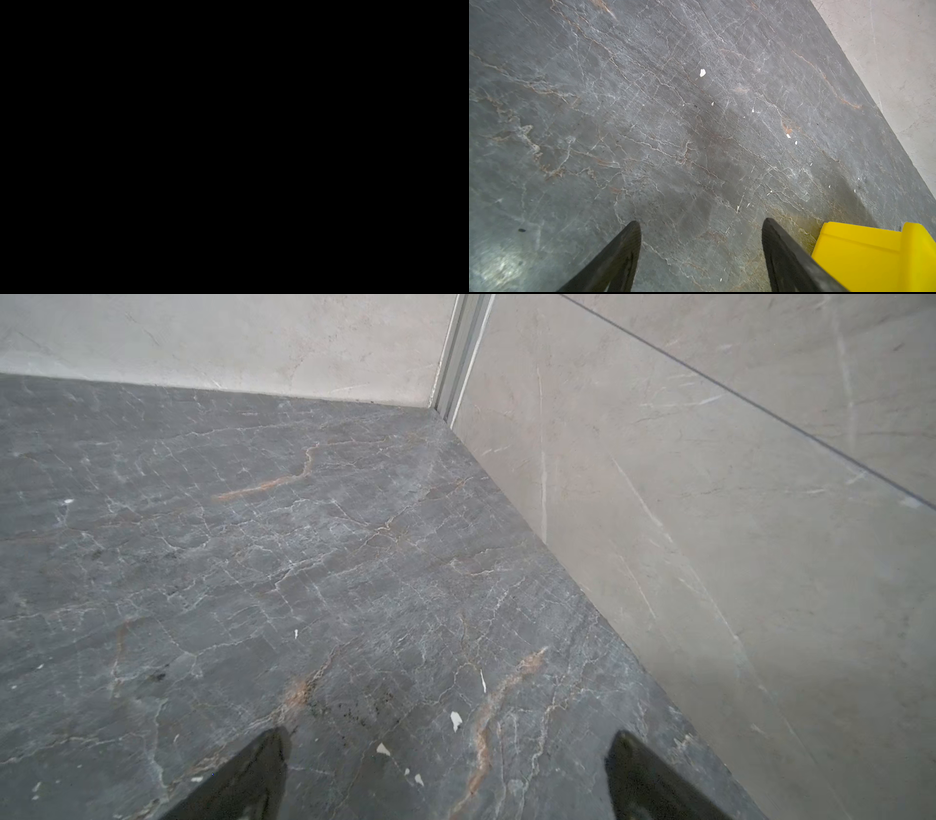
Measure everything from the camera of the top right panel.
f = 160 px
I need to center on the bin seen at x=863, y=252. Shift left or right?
Horizontally, the bin seen at x=863, y=252 is offset from the gripper to the right.
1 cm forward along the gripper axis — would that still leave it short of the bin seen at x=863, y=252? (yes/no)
yes
